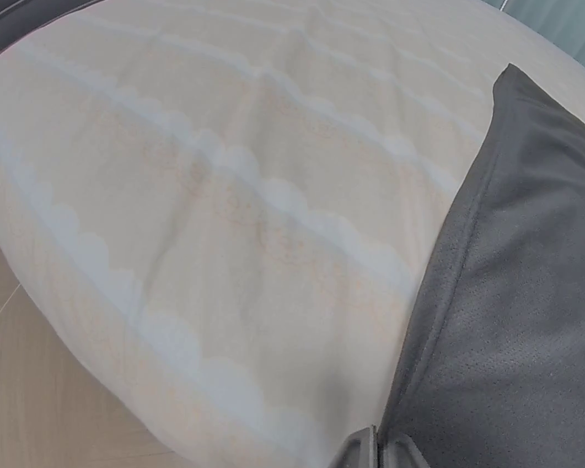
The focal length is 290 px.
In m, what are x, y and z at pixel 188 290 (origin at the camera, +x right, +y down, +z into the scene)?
(-0.040, 0.020, 0.109)

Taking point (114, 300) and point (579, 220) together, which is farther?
point (579, 220)

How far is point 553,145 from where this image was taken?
18.0 centimetres

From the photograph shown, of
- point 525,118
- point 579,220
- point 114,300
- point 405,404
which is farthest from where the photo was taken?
point 525,118

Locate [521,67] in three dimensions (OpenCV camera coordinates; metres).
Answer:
(0.323, -0.280, 0.326)

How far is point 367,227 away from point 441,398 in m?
0.08

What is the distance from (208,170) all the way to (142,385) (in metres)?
0.10

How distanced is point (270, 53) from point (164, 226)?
16.8cm

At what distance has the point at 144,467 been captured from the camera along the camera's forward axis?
38.6 cm

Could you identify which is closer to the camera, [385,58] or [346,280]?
[346,280]

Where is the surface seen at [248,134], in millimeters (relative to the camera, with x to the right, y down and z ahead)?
(-25, -53, 157)

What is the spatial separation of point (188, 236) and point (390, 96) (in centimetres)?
16.9

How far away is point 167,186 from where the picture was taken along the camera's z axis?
13.6 centimetres

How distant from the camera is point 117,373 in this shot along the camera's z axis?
0.344 ft

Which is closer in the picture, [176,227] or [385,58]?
[176,227]

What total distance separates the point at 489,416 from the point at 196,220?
0.480 feet

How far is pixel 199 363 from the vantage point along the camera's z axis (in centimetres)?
9.6

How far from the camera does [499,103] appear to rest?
0.711 ft

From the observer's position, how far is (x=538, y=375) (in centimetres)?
8.2

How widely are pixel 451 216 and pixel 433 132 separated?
7.7 cm

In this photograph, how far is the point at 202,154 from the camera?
14.7cm

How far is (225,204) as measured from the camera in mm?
130

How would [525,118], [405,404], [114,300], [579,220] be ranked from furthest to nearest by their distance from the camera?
[525,118], [579,220], [114,300], [405,404]
